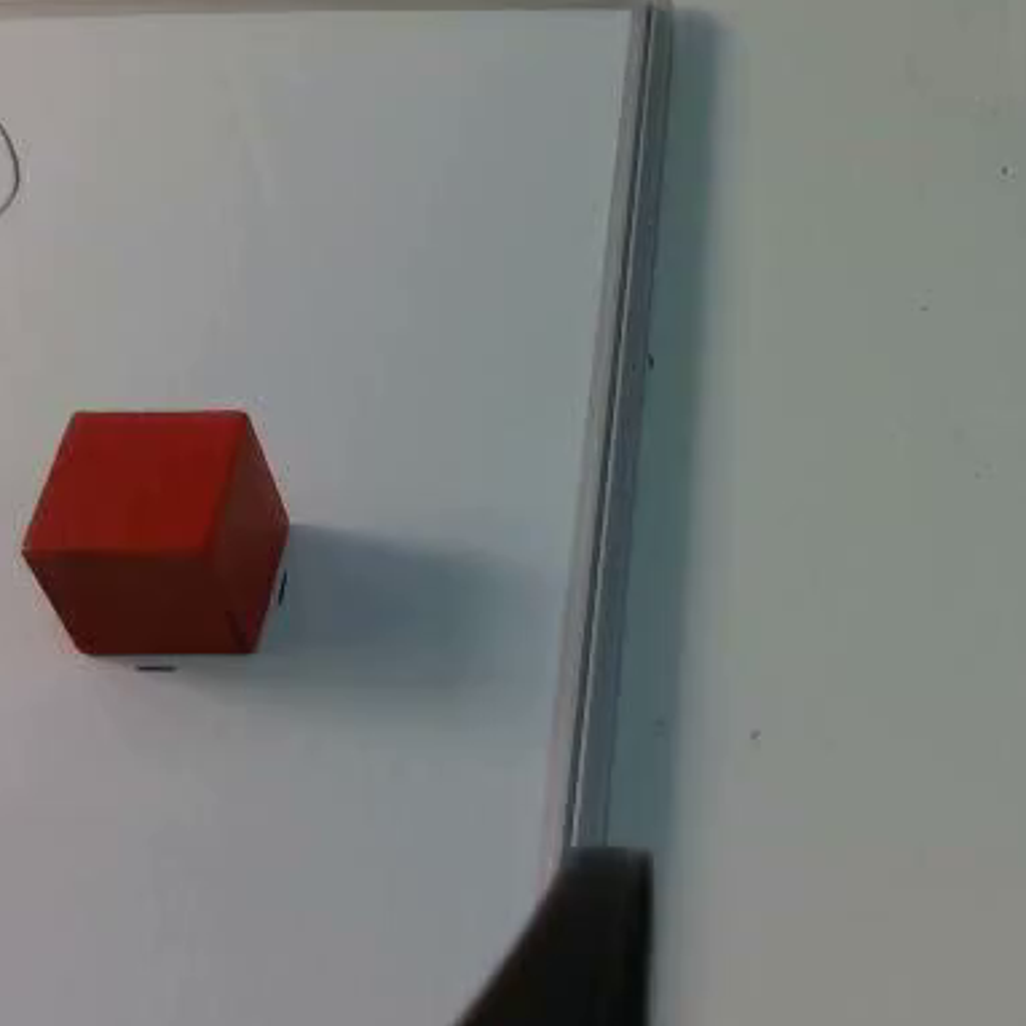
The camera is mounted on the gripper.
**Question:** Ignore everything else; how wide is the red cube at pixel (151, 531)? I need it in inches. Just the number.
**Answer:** 2.9

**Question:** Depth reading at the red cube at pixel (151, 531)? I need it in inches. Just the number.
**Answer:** 16.7

